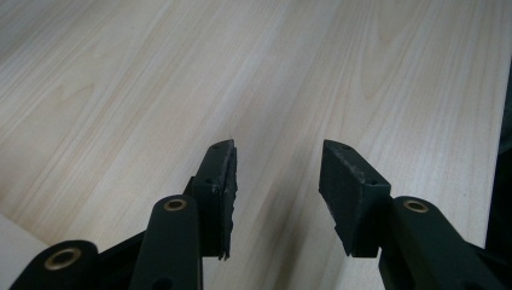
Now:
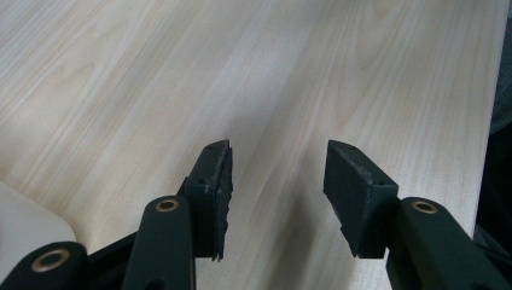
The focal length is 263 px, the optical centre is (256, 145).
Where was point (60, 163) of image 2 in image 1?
[57, 190]
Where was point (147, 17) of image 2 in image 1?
[150, 37]
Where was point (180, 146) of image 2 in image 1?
[181, 175]
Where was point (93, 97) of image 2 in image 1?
[93, 120]
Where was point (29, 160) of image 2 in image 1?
[25, 185]
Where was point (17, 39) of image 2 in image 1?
[17, 57]
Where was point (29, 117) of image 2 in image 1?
[26, 140]
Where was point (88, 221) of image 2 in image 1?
hidden
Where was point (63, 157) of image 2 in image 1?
[60, 183]
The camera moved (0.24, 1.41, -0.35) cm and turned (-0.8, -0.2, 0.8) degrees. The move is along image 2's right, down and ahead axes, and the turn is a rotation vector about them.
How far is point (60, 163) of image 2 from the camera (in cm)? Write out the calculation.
In image 1: (57, 190)
Lens distortion: small
Corrected for the turn = (57, 190) rotated by (0.8, 0.2, -0.8) degrees = (60, 189)
Shift in y = 189 - 163 = 26 px
Pixels from centre = 189 - 145 = 44 px
Depth = (focal length * move down - pixels from centre * move ahead) / shift = (263 * 1.41 - 44 * (-0.35)) / 26 = (370.83 - (-15.4)) / 26 = 386.23 / 26 = 14.9 cm
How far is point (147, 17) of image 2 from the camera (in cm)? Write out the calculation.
In image 1: (150, 37)
Lens distortion: small
Corrected for the turn = (150, 37) rotated by (0.8, 0.2, -0.8) degrees = (149, 34)
Shift in y = 34 - 17 = 17 px
Pixels from centre = 34 - 145 = -111 px
Depth = (focal length * move down - pixels from centre * move ahead) / shift = (263 * 1.41 - (-111) * (-0.35)) / 17 = (370.83 - 38.85) / 17 = 331.98 / 17 = 19.5 cm
